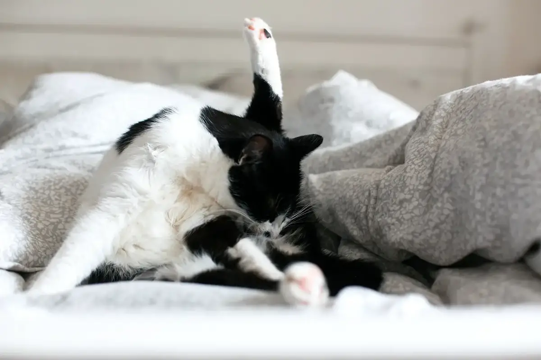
the black and white cat located at (206,202) span across - 37.0 cm.
